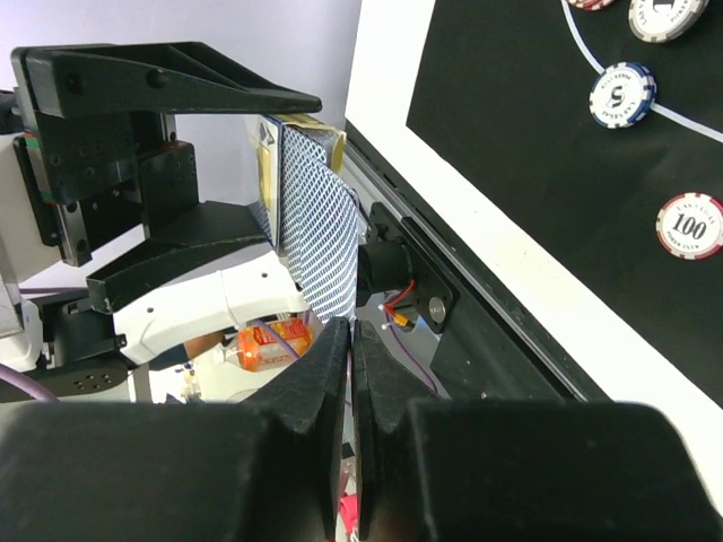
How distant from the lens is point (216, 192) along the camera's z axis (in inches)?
28.36

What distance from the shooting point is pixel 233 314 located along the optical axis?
46.9 cm

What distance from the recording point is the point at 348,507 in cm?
89.2

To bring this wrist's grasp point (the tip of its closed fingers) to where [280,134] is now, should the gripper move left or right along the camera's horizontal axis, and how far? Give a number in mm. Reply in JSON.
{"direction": "left", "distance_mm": 32}

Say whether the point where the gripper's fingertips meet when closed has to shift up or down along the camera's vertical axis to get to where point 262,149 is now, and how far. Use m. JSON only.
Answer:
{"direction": "up", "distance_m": 0.080}

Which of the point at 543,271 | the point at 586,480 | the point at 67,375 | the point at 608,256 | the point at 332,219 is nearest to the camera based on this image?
the point at 586,480

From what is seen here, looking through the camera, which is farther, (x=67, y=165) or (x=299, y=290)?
(x=299, y=290)

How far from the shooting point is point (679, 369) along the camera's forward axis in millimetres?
286

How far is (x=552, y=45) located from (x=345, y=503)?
880 mm

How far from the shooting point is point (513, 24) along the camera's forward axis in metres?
0.364

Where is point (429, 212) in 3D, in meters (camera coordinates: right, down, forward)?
(0.082, -0.066, 0.516)

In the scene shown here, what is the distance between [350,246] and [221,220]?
131 mm

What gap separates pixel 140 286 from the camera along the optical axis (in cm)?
22.5

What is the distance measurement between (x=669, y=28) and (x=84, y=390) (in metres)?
0.550

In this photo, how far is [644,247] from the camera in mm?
294

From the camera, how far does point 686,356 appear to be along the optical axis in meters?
0.280

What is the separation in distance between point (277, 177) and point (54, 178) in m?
0.092

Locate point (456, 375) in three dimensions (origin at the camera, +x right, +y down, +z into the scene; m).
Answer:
(0.112, 0.121, 0.507)

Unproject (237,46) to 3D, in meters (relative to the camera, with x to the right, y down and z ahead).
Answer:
(-0.166, -0.305, 0.604)

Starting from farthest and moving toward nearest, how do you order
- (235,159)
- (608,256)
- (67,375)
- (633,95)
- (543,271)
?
(235,159)
(67,375)
(543,271)
(608,256)
(633,95)

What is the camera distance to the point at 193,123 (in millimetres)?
641

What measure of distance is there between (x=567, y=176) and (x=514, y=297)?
0.123m

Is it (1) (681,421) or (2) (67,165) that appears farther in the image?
(1) (681,421)

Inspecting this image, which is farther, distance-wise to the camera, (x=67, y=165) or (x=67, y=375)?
(x=67, y=375)

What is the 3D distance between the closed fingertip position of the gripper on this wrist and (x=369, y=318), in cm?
54.4

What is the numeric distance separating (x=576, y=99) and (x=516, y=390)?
0.261m

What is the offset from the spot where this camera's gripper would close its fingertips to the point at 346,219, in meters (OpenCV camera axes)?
(-0.002, -0.037, 0.012)
